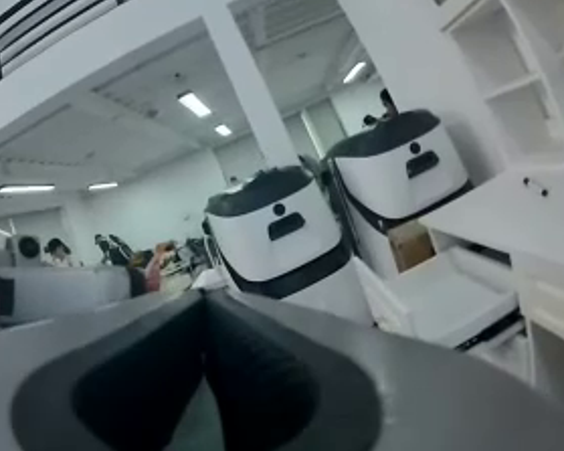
Prompt: how much further is the surface at (130,100) than the surface at (71,104) from the cam
I need it in metres. Round it. Leave out the unit.
Response: 0.8

Prompt: Give me the difference in range between the surface at (286,23) and the surface at (25,104), the first being farther. I need it in metres. Round it. Leave out the unit.
Response: 1.0

Prompt: What is the distance between the camera and the surface at (191,29) (metres)? Round it. Leave out the unit.
Response: 1.9

Prompt: Find the distance between the surface at (25,104) and the surface at (427,265). I need it in metres. Round it. Leave out the unit.
Response: 3.0

Prompt: please estimate depth for the surface at (427,265)
I need it in metres. Round it. Leave out the unit.
Response: 0.9

Prompt: Estimate how far from the lens the surface at (399,49) is. I need it in metres. Round it. Leave out the unit.
Response: 1.6

